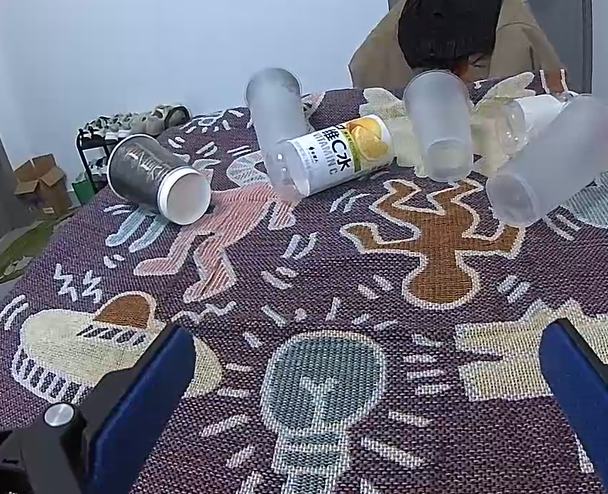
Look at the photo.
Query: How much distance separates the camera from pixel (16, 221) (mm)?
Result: Somewhere near 2551 mm.
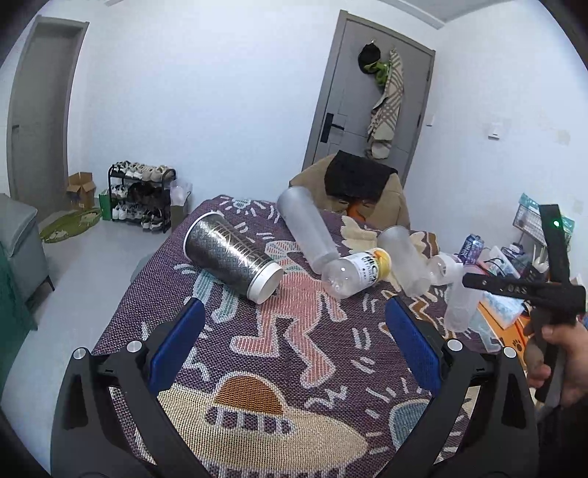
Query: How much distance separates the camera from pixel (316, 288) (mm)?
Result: Somewhere near 363 mm.
